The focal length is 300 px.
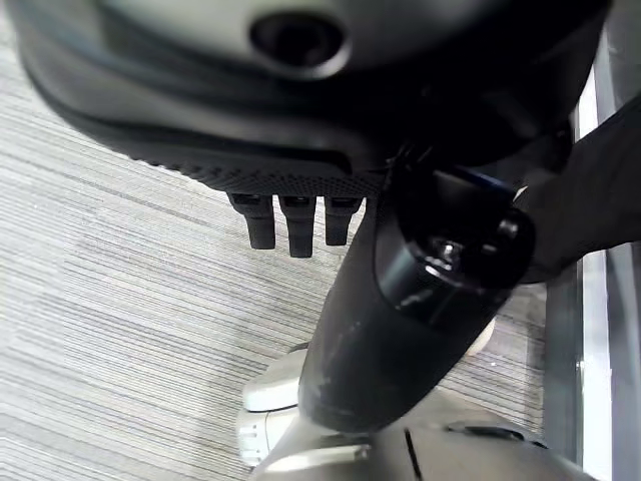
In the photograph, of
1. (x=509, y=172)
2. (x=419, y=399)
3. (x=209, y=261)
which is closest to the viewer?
(x=509, y=172)

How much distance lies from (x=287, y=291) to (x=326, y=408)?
1.649 ft

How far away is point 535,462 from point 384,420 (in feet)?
0.27

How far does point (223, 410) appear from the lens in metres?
0.51

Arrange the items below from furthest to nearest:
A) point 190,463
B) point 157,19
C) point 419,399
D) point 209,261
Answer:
point 209,261, point 190,463, point 419,399, point 157,19

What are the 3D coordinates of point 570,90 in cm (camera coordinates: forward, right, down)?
(6.1, 4.7, -3.2)

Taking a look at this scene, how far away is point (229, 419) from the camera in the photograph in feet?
1.66

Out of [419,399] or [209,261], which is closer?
[419,399]

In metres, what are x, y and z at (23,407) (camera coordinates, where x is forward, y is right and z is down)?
(0.454, -0.473, 0.235)

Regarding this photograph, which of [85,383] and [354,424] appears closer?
[354,424]

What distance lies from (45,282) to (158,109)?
656mm

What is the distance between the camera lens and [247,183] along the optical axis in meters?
0.08

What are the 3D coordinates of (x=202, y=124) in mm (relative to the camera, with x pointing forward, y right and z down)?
(56, -24, -24)

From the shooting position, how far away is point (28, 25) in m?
0.04

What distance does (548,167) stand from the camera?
71 millimetres

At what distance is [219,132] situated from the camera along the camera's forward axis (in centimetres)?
5.8

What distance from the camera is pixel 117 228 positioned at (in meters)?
0.57

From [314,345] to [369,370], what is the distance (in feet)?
0.09

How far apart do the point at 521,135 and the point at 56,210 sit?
73.9 centimetres

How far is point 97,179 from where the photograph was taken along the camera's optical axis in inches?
23.22

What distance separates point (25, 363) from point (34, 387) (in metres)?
0.04

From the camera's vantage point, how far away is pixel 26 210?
0.55 meters
